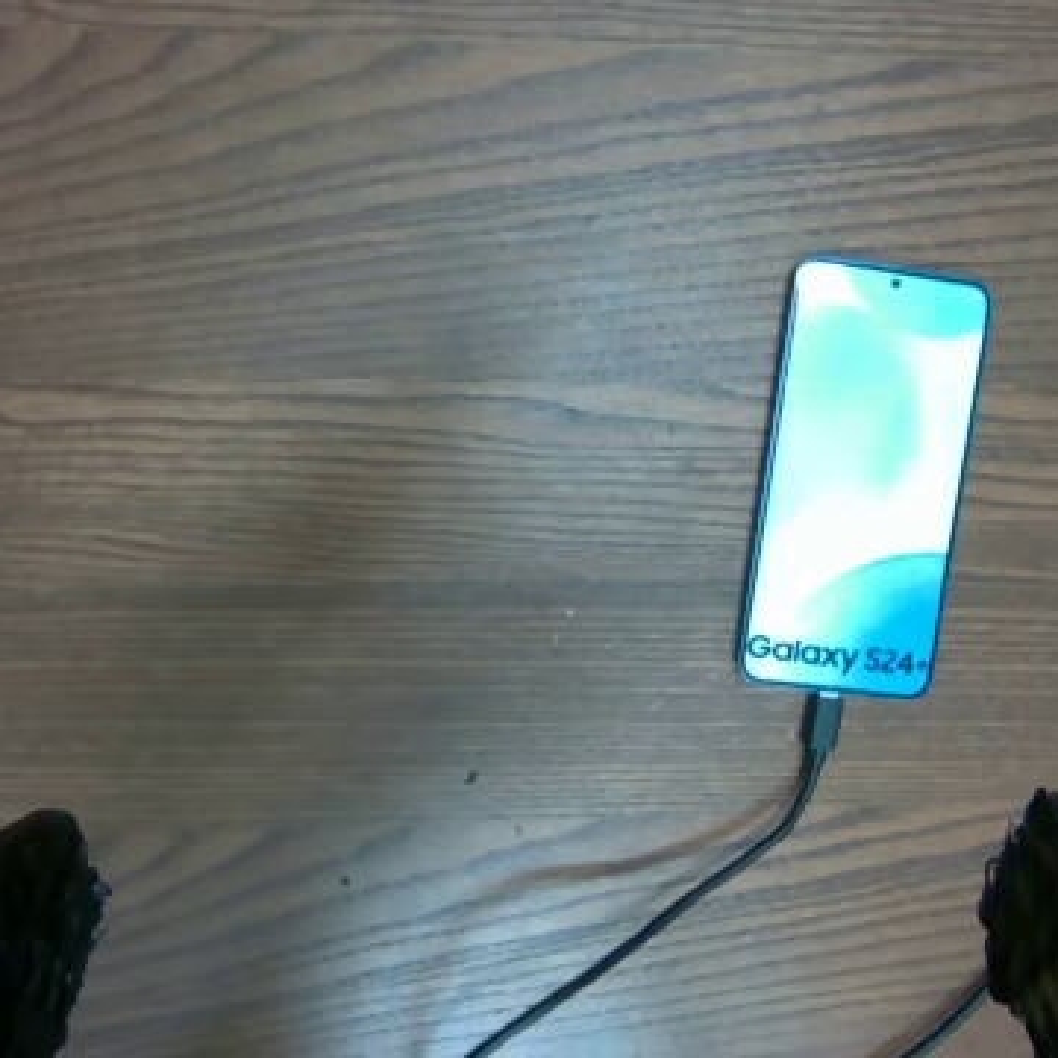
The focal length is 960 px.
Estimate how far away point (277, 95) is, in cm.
33.2
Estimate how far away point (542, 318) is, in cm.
34.7
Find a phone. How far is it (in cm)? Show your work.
Location: (889, 324)
Endpoints: (835, 690), (895, 268)
Size in the image = sqrt((895 - 835)^2 + (690 - 268)^2) = 426 px
Physical size: about 15.8 cm
Distance from the camera = focal length * physical size / size in the image = 960 * 15.8 / 426 = 35.6 cm
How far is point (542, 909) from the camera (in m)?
0.367
